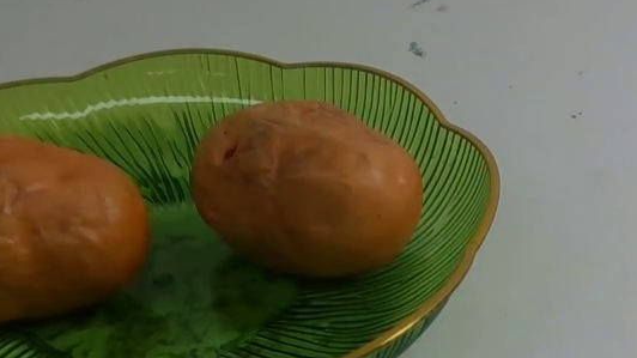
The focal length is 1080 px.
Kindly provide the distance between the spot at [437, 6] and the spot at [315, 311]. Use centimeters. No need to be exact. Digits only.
29

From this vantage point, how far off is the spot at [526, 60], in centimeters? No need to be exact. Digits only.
57

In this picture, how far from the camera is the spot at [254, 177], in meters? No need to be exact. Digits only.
0.37

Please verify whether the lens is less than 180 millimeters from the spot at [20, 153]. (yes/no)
no

